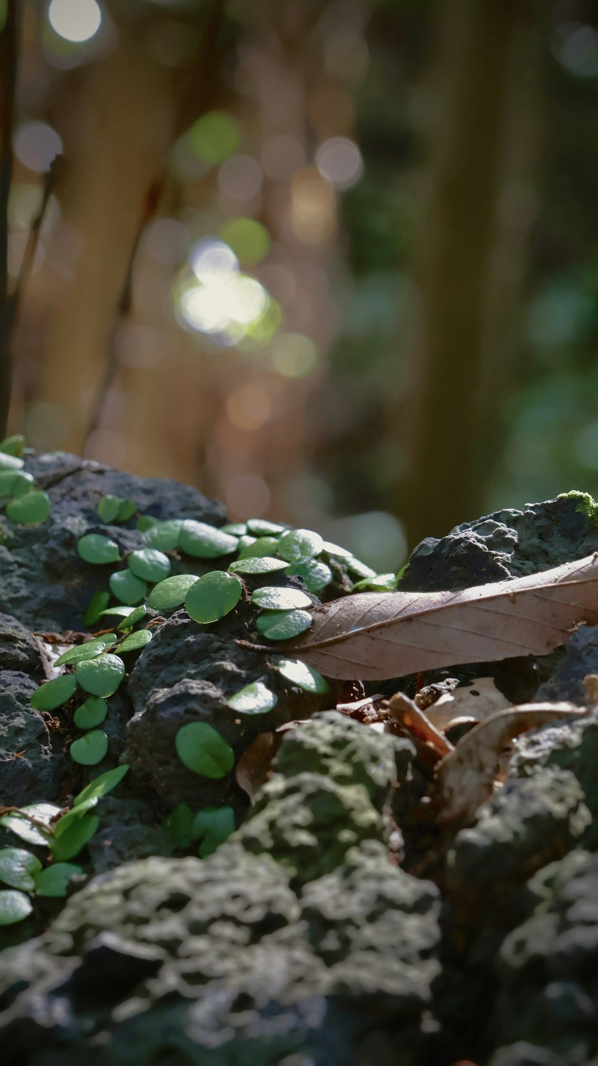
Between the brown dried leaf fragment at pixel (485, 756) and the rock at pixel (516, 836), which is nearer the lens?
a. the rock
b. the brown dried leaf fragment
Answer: a.
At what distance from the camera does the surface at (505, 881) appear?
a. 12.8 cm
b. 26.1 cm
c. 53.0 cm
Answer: b.
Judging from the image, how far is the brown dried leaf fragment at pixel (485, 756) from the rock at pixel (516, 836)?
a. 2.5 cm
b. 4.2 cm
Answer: b.
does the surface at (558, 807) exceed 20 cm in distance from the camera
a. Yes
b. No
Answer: a.
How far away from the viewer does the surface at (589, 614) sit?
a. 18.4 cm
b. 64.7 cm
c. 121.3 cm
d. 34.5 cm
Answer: d.
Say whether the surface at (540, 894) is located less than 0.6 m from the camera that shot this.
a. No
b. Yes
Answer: b.
